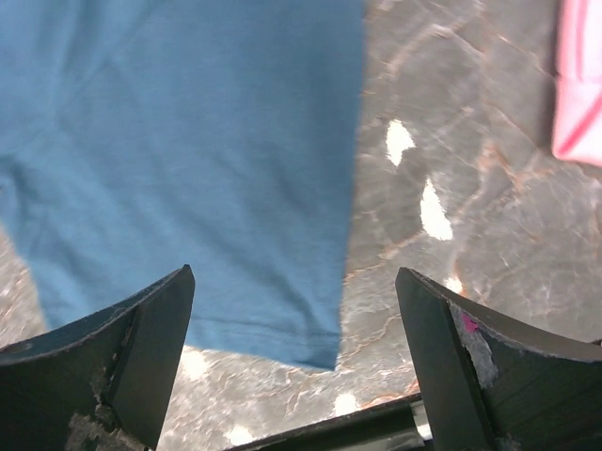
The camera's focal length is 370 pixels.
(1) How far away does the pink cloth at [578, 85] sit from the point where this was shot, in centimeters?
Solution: about 14.7cm
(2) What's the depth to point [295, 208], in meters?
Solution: about 0.188m
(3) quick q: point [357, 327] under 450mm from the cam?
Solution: yes
